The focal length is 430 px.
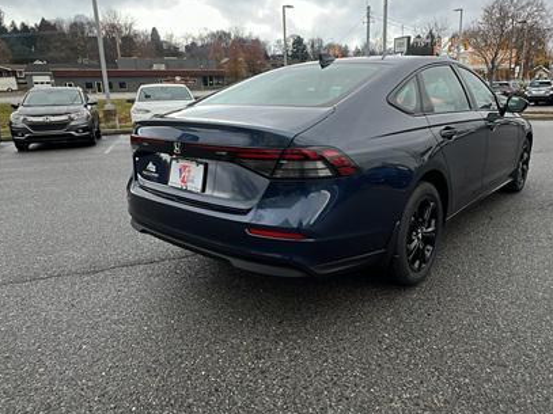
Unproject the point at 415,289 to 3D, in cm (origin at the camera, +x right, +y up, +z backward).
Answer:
(95, -57, -292)

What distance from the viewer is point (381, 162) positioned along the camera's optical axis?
2457 millimetres

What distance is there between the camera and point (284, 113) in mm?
2543

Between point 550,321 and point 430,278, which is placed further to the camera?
point 430,278

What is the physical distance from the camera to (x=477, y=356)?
2.21m

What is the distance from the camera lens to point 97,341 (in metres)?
2.54

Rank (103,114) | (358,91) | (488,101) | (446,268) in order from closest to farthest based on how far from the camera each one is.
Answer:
(358,91), (446,268), (488,101), (103,114)

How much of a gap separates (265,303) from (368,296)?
26.9 inches

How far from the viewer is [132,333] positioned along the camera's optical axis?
2.60 m

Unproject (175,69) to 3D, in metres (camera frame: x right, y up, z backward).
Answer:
(-16.10, 22.29, -71.51)

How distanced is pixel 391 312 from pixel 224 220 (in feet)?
3.89

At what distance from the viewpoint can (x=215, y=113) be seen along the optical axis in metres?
2.76

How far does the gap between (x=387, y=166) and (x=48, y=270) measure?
268 cm

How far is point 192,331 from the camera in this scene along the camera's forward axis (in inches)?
102

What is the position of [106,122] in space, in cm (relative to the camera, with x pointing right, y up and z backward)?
(-590, 297, -1575)

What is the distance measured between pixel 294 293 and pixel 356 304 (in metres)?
0.44

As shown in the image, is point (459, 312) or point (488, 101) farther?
point (488, 101)

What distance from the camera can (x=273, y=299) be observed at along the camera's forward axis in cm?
289

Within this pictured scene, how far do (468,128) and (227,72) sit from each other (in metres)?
66.9

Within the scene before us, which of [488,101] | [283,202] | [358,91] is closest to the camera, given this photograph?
[283,202]

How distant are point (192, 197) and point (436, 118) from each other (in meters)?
1.80

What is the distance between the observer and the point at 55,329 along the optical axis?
268cm

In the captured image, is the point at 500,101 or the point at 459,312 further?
the point at 500,101
